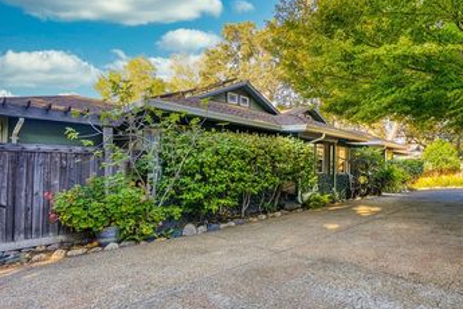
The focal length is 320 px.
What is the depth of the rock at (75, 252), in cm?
541.0
